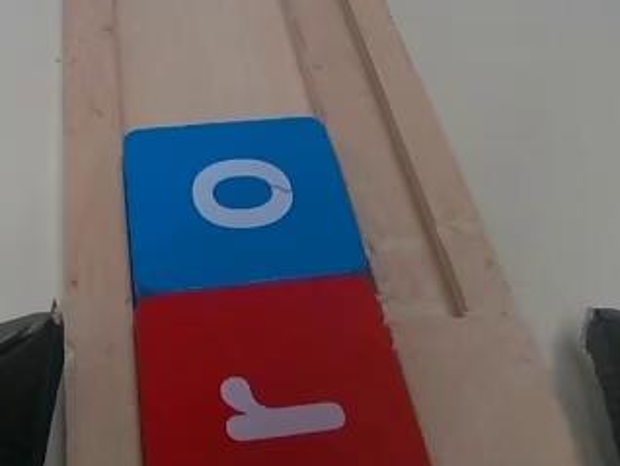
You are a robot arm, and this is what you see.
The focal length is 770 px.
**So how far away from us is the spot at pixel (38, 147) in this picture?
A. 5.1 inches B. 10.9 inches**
A.

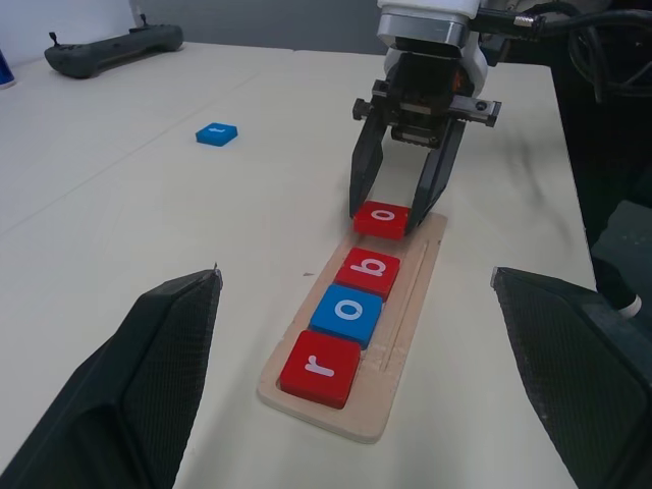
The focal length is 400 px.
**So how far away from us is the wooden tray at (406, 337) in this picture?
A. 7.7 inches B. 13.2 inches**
A.

